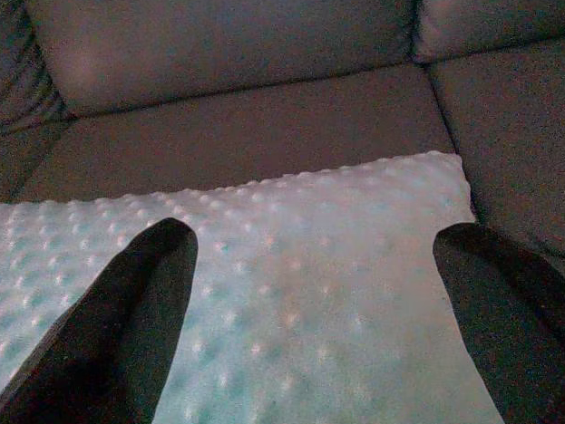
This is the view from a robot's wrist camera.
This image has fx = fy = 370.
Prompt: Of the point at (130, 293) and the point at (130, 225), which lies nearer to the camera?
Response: point at (130, 293)

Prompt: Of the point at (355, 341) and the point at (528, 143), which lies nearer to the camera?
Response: point at (355, 341)

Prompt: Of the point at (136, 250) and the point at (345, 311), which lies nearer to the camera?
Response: point at (136, 250)

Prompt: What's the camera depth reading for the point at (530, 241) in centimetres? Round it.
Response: 27

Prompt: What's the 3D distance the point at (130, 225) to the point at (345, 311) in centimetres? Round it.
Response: 13

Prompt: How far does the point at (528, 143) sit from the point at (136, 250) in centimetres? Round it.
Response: 35

